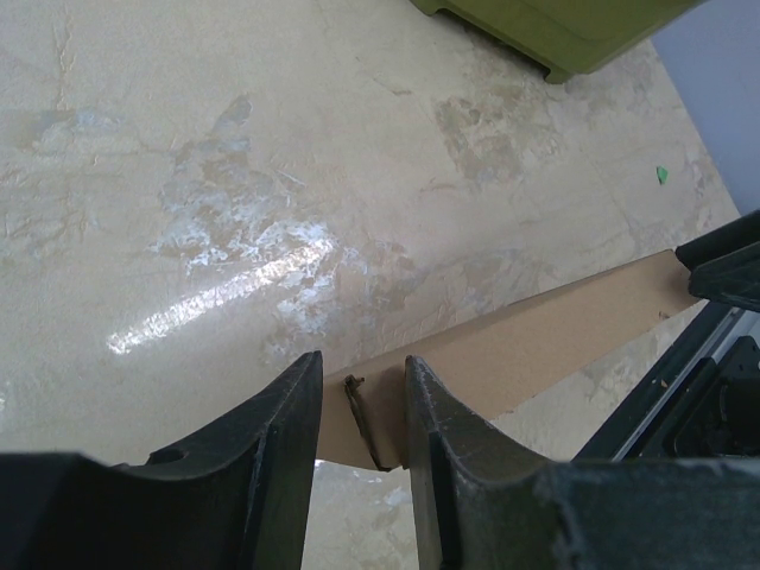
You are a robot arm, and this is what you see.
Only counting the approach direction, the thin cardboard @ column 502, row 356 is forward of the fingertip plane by 14 mm.
